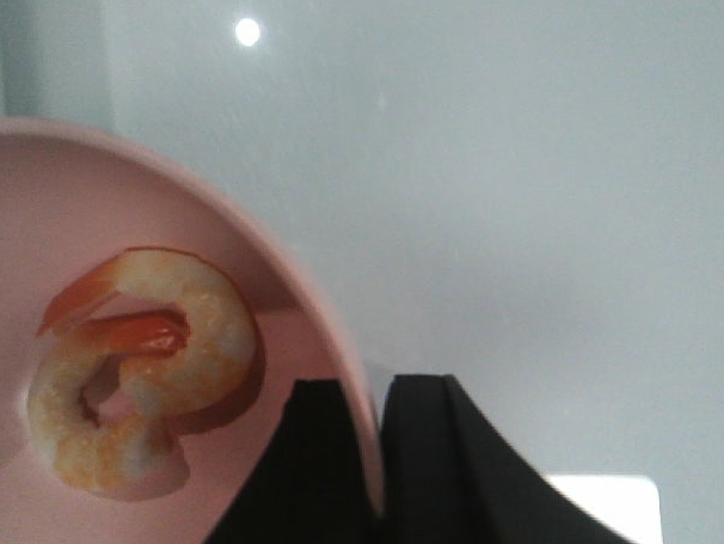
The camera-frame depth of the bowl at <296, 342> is 14.8 cm.
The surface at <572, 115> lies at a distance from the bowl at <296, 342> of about 12.1 cm.
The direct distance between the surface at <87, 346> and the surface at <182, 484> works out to 4.3 cm.
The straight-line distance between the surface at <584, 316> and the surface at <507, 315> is 2.4 cm.
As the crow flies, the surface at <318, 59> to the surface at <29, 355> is 13.2 cm.
